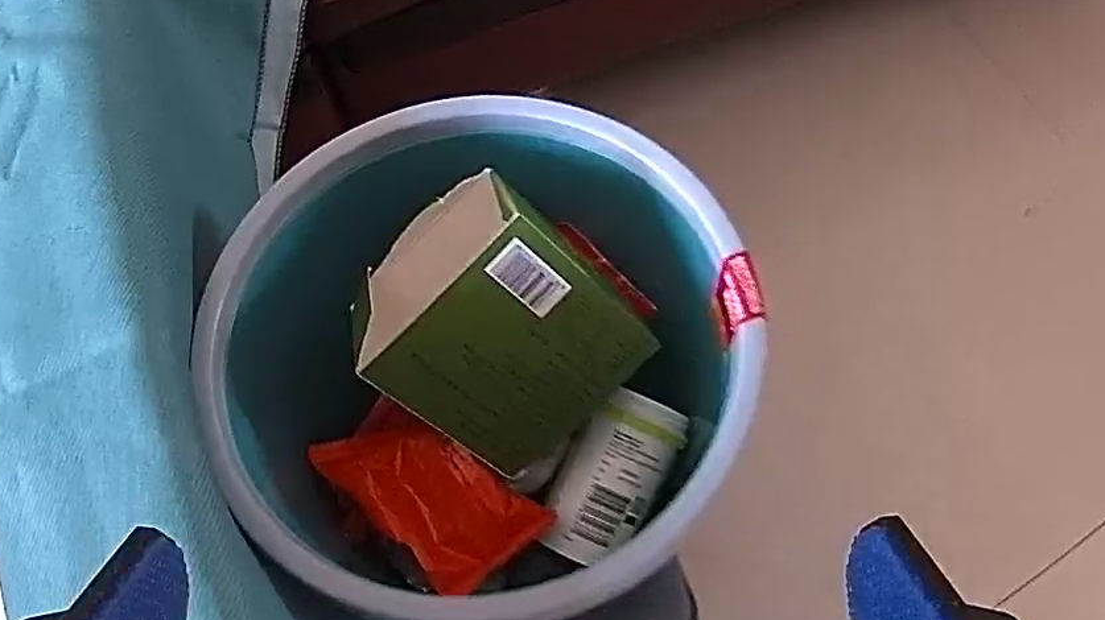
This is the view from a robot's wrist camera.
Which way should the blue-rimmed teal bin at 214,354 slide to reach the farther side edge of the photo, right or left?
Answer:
Right.
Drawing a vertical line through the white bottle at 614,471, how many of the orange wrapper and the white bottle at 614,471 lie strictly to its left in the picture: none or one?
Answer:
One.
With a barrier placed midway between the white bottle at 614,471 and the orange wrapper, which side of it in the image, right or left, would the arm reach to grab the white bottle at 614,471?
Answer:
Right.
